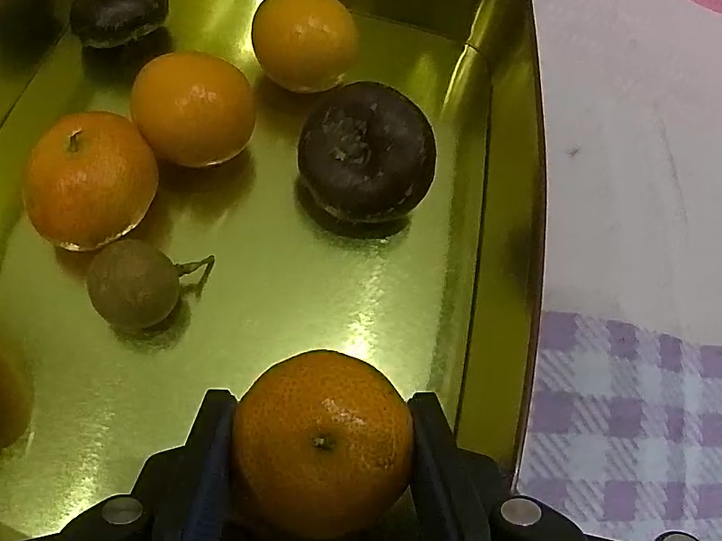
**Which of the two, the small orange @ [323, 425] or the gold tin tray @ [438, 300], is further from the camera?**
the gold tin tray

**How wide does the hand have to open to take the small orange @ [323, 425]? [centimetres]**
about 3.5 cm

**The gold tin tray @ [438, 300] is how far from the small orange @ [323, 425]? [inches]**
about 3.1 in

